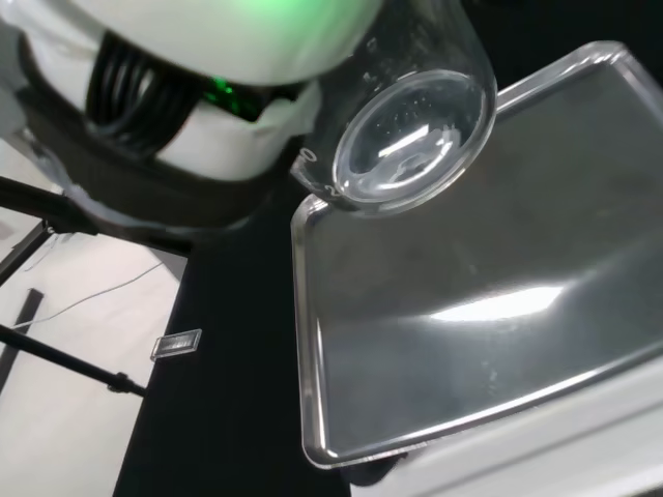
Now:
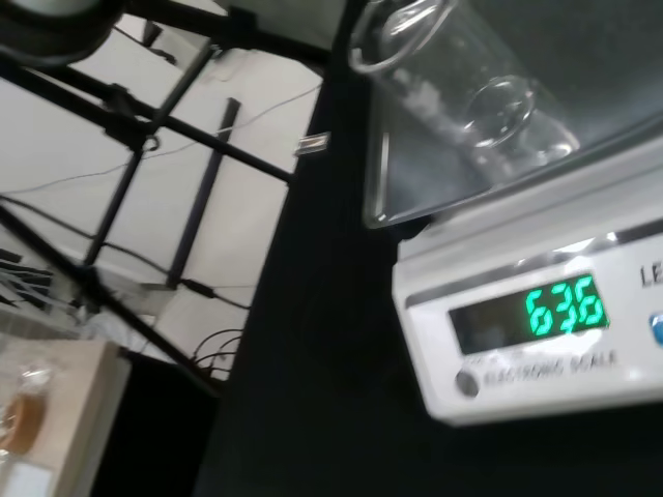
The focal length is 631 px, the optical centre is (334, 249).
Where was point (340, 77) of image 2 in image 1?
[209, 266]
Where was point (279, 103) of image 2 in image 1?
[91, 294]
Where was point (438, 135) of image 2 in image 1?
[390, 336]
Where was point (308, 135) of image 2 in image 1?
[170, 333]
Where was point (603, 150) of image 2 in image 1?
[634, 358]
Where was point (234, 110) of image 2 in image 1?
[36, 302]
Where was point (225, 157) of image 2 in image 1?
[21, 353]
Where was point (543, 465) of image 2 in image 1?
out of view
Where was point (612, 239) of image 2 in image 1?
out of view
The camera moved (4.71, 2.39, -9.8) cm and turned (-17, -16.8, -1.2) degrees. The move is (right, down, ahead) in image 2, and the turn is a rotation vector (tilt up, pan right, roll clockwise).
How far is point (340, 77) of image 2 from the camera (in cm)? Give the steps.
Match in image 1: (209, 266)
Lens distortion: small
With the camera's turn undone = (209, 266) rotated by (17, 16.8, 1.2) degrees = (398, 74)
Shift in x = 398 - 340 = 58 px
Pixels from centre = 398 - 334 = 64 px
Depth = (focal length · move right - pixels from centre · move ahead) / shift = (631 · 4.71 - 64 · (-9.8)) / 58 = (2972.01 - (-627.2)) / 58 = 3599.21 / 58 = 62.1 cm
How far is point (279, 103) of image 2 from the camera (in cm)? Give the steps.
Match in image 1: (91, 294)
Lens distortion: small
With the camera's turn undone = (91, 294) rotated by (17, 16.8, 1.2) degrees = (286, 103)
Shift in x = 286 - 279 = 7 px, too small to triangulate
Estimated depth ≈ 254.9 cm
